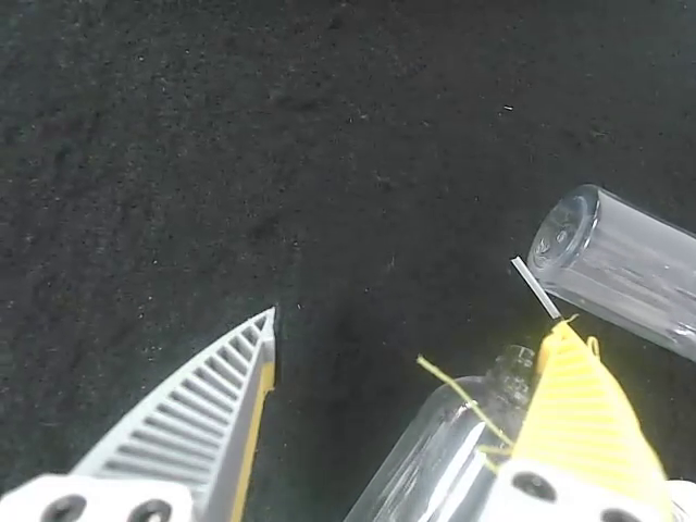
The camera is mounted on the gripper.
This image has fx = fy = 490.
More than 50 cm between the camera and the spot at (426, 121)?
=> nope
Distance to the spot at (486, 57) exceeds distance to the spot at (91, 177) by how much?
=> 4.7 cm
Does the spot at (48, 281) sit beyond the 7 cm mark from the camera?
=> yep
What is the depth value of the spot at (38, 248)?
=> 17.7 cm
If you stretched a string from the spot at (426, 121) straight to the spot at (91, 177), how long would it be?
=> 13.9 cm
